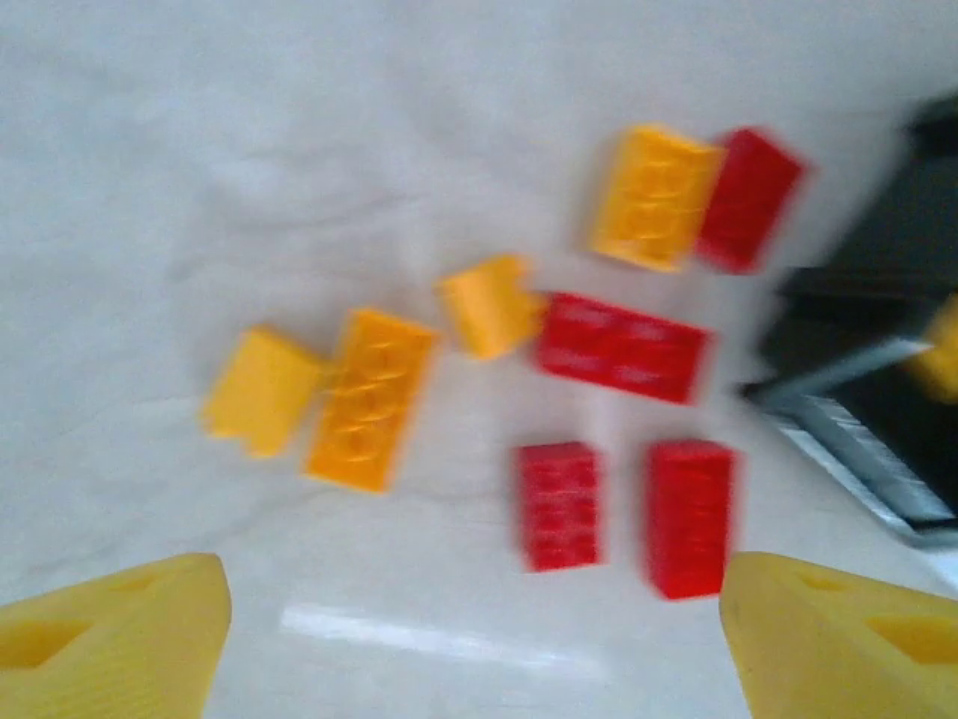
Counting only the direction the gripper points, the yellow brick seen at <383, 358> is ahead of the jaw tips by 12.1 cm.
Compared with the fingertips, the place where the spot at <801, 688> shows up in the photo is lower.
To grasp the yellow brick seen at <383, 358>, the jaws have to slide left.
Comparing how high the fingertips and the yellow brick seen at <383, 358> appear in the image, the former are lower.
